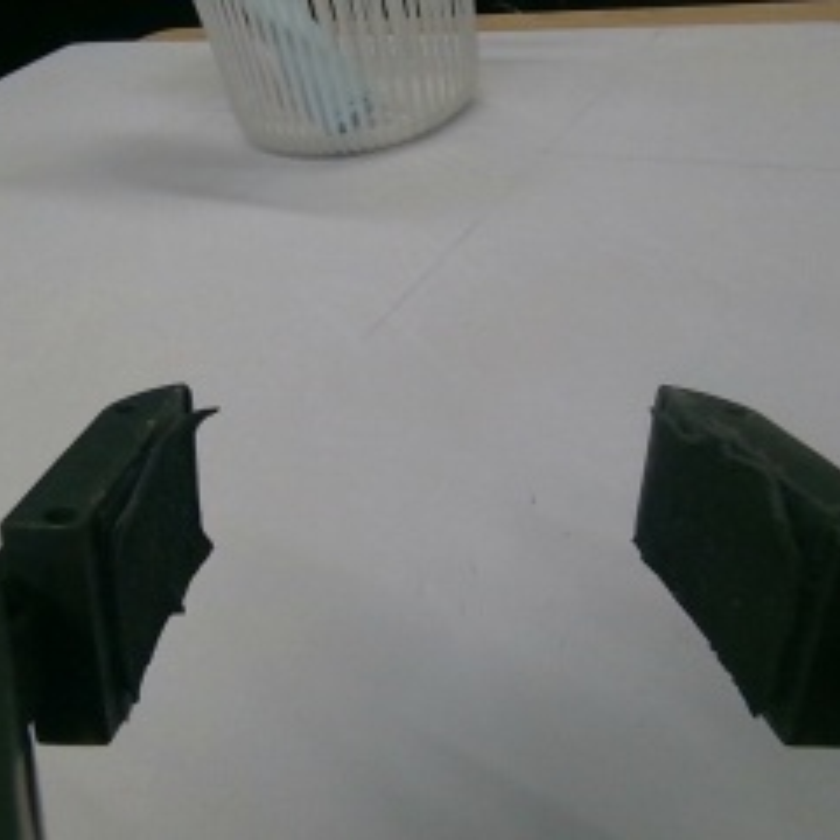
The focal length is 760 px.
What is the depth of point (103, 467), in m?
0.079
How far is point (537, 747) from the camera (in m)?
0.136
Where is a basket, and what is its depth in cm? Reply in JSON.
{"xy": [348, 68], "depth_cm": 32.1}
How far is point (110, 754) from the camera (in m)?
0.151
